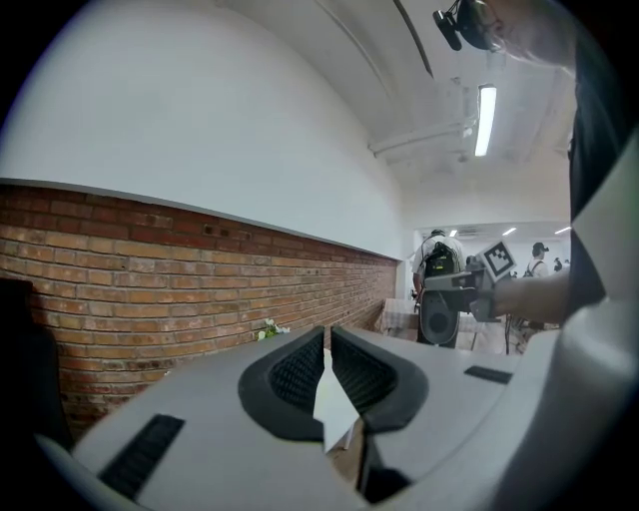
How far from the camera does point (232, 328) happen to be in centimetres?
63.9

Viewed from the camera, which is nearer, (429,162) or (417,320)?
(417,320)

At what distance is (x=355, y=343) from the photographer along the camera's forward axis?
0.081 meters

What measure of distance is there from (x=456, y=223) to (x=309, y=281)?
10.602ft

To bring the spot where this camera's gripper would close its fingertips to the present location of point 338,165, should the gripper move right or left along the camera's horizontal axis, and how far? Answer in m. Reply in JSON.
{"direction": "right", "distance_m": 0.131}

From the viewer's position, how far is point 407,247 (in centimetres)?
297.7

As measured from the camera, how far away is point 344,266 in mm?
1429

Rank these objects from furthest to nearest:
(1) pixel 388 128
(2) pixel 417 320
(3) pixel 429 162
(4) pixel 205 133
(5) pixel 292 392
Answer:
(3) pixel 429 162, (1) pixel 388 128, (2) pixel 417 320, (4) pixel 205 133, (5) pixel 292 392

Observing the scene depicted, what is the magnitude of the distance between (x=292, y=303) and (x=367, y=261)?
1.224m

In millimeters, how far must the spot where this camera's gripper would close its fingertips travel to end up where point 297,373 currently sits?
45

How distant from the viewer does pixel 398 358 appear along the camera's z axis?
62mm

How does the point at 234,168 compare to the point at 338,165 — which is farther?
the point at 338,165

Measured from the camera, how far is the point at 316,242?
3.697 feet

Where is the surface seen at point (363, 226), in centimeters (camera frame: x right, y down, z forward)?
(41.3, -29.1, 145.0)

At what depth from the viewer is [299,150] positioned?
2.619ft

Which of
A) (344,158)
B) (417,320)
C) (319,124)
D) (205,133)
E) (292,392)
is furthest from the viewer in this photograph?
(417,320)

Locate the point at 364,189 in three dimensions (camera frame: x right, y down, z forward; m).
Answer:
(0.460, -0.716, 1.518)

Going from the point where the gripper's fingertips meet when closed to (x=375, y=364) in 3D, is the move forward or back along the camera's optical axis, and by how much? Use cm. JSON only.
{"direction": "back", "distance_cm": 4.5}

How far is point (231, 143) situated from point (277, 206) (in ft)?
1.163

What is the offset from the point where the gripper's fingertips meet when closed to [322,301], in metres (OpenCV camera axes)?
(-0.002, 0.321, 1.065)

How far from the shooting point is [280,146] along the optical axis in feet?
2.278

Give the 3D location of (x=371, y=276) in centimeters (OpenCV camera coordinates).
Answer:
(66.8, 29.3, 196.1)

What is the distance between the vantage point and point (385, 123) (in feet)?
5.102

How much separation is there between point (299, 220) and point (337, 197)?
465 mm

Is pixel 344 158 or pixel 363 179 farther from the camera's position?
pixel 363 179

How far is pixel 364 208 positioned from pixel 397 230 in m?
1.452
